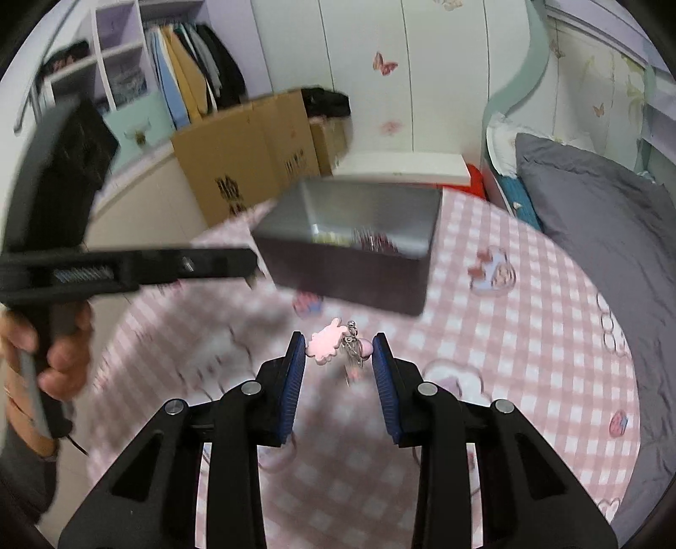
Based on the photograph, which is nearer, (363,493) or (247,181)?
(363,493)

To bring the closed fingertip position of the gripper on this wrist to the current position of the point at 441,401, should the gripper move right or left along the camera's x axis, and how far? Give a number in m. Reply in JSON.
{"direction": "right", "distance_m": 0.031}

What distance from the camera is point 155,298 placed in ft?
0.86

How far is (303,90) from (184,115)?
515 mm

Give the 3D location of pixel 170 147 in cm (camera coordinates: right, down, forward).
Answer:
(-68.6, -53.0, 82.3)

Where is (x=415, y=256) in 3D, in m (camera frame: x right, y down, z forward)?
(0.047, -0.012, 0.152)

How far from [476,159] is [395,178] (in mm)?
526

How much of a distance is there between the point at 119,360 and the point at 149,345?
5.2cm

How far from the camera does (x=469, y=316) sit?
0.19 metres

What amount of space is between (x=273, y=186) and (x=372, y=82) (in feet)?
2.59

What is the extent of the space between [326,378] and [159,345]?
0.18 meters

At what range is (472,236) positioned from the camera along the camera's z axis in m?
0.25

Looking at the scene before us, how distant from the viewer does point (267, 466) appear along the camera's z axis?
13.2cm

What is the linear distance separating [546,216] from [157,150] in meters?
1.43

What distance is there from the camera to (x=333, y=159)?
3.782 ft

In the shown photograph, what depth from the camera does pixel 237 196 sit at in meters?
0.88

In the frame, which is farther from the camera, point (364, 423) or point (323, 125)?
point (323, 125)

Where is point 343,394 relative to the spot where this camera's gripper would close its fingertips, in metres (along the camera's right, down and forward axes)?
(0.003, 0.043, 0.034)

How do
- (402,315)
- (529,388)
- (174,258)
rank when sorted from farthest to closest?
(402,315)
(529,388)
(174,258)

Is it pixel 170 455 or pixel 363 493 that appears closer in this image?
pixel 170 455

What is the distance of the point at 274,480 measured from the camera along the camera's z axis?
124 millimetres

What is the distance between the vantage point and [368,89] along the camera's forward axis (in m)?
1.06

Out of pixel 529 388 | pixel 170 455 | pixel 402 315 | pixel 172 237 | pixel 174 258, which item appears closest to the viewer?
pixel 170 455

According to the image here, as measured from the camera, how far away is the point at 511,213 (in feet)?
2.46

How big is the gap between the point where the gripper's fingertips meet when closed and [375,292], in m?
0.07

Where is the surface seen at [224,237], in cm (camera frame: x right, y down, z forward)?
(-15.1, -5.0, 32.4)

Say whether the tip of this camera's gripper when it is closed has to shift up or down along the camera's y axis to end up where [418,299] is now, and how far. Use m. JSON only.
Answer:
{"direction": "up", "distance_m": 0.020}
